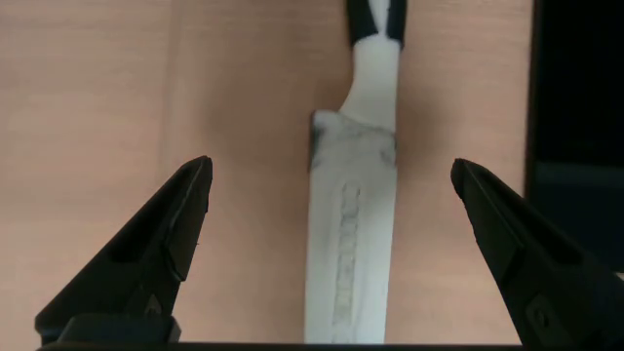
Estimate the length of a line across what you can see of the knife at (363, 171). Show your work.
Actual size ~ 4.6 cm
Opposite edges: (310, 169), (397, 173)
Size in pixels = sqrt((397 - 310)**2 + (173 - 169)**2) = 87 px
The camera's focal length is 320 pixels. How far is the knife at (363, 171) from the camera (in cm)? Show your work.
Depth = focal length * actual size / size in pixels = 320 * 4.6 / 87 = 16.9 cm
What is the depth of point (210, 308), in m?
0.175
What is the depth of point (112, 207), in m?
0.178
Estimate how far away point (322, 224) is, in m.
0.165
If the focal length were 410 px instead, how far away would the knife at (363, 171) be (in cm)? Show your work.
Depth = focal length * actual size / size in pixels = 410 * 4.6 / 87 = 21.7 cm
